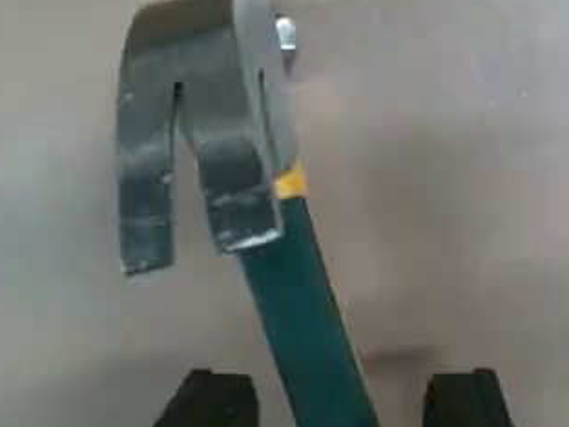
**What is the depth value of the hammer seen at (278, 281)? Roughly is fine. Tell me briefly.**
The camera is separated from the hammer seen at (278, 281) by 15 cm.

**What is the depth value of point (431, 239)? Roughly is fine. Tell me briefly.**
The camera is separated from point (431, 239) by 19 cm.

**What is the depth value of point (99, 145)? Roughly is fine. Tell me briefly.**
The camera is separated from point (99, 145) by 21 cm.

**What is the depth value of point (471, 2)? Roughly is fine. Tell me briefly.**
The camera is separated from point (471, 2) by 18 cm.

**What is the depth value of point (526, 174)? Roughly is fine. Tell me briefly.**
The camera is separated from point (526, 174) by 19 cm.

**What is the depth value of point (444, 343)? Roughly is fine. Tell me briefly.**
The camera is separated from point (444, 343) by 20 cm.

